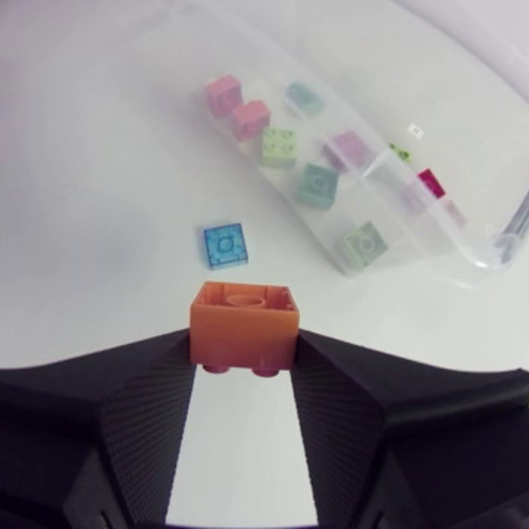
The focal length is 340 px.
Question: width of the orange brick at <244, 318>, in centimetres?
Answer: Close to 2.9 centimetres.

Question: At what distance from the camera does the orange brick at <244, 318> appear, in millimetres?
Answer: It's about 88 millimetres away.

